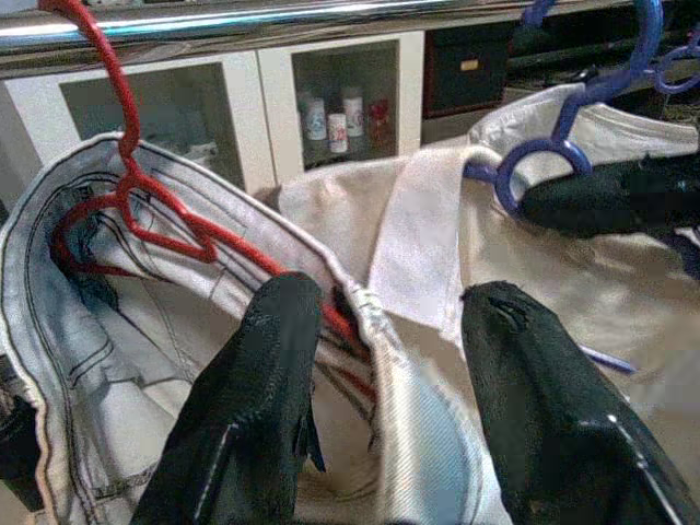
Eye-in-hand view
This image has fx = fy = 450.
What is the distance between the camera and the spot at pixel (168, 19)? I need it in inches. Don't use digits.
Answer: Six inches
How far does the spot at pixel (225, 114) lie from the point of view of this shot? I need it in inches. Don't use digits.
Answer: Thirty-one inches
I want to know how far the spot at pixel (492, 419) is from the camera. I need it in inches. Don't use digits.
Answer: Three inches
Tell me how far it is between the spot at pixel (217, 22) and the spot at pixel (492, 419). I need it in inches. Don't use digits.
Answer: Seven inches
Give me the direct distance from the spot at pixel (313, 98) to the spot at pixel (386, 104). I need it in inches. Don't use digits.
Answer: Six inches
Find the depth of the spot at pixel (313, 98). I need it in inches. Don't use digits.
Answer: Thirty-five inches
